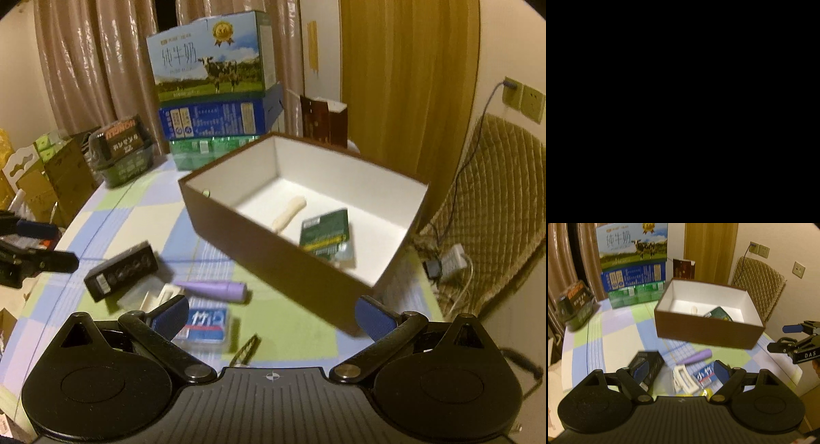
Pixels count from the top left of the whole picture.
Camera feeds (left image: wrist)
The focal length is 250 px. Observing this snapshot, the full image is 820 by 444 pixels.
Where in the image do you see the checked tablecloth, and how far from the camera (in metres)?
[129, 218], 0.529 metres

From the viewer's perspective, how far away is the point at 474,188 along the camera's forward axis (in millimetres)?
614

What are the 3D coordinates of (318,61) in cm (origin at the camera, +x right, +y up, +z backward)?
(18.3, 68.2, -81.8)

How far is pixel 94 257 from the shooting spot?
17.39 inches

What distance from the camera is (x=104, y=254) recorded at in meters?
0.45

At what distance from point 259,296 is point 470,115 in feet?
3.06

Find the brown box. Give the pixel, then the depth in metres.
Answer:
[273,266], 0.331 metres

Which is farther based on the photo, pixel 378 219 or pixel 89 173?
pixel 89 173

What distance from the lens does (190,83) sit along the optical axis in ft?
1.57

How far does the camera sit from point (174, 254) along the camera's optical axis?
1.442 ft

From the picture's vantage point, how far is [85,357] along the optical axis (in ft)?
0.17

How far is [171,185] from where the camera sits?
2.019ft

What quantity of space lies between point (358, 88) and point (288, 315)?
0.64 m

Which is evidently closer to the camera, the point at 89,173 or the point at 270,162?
the point at 270,162

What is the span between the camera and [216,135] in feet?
1.87

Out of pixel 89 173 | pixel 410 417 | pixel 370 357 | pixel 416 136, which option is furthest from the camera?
pixel 89 173

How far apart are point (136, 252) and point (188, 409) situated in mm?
361

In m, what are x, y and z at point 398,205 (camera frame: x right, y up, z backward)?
(0.225, 0.054, -0.413)

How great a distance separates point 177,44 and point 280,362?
622 millimetres
